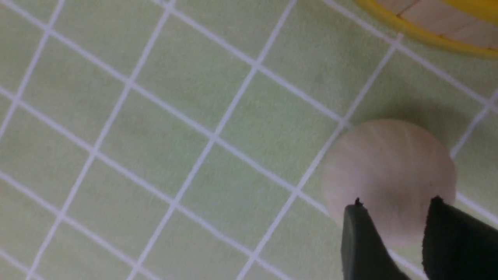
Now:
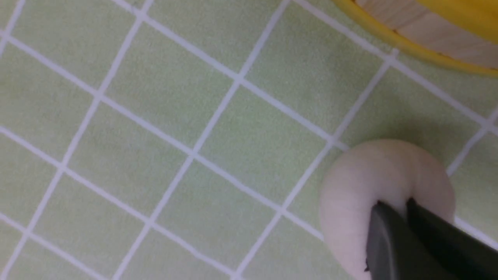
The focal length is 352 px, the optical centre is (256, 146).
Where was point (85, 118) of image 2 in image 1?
[116, 104]
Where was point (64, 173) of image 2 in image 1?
[95, 157]
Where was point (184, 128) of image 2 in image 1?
[206, 112]
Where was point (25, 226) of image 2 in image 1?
[59, 209]
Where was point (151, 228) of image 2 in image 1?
[176, 210]
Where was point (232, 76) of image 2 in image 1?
[250, 62]
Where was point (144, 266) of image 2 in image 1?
[168, 243]
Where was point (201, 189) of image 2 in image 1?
[221, 170]
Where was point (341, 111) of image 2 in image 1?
[351, 93]
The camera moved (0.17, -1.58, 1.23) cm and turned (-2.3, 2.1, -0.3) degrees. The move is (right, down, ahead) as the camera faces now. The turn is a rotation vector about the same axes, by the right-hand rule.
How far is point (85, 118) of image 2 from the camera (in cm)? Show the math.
Match in image 1: (116, 104)
Lens distortion: small
With the camera's turn undone = (116, 104) rotated by (2.3, -2.1, 0.3) degrees = (100, 88)
Disparity in y = 88 - 118 = -30 px
Pixels from centre = 88 - 146 = -58 px
Depth = (focal length · move down - pixels from centre · move ahead) / disparity = (352 · (-1.58) - (-58) · 1.23) / (-30) = (-556.16 - (-71.34)) / (-30) = -484.82 / (-30) = 16.2 cm
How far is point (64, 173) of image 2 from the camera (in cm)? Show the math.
Match in image 1: (95, 157)
Lens distortion: small
With the camera's turn undone = (95, 157) rotated by (2.3, -2.1, 0.3) degrees = (79, 142)
Disparity in y = 142 - 173 = -31 px
Pixels from centre = 142 - 146 = -4 px
Depth = (focal length · move down - pixels from centre · move ahead) / disparity = (352 · (-1.58) - (-4) · 1.23) / (-31) = (-556.16 - (-4.92)) / (-31) = -551.24 / (-31) = 17.8 cm
